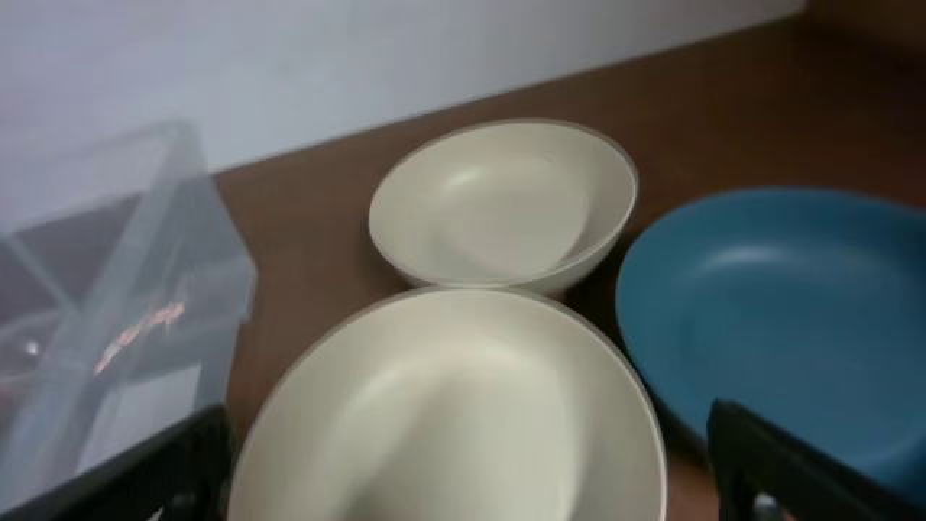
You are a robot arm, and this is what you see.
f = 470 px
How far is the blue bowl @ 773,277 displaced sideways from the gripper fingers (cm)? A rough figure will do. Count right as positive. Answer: 21
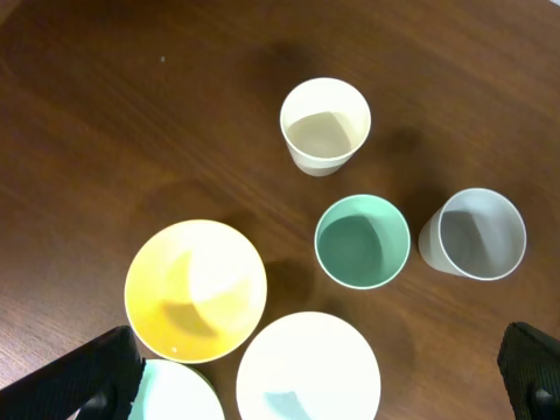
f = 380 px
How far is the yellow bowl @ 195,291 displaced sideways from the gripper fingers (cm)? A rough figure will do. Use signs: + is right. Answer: -12
